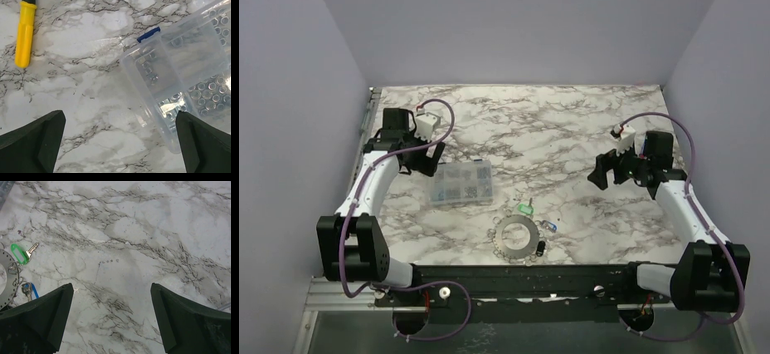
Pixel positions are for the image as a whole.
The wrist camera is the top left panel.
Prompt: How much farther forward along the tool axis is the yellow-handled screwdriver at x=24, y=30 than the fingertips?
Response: Looking down the gripper's axis, the fingertips are behind the yellow-handled screwdriver at x=24, y=30 by 13.2 cm.

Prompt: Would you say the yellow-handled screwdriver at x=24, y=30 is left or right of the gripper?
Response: The lateral correction needed for the yellow-handled screwdriver at x=24, y=30 is to the left.

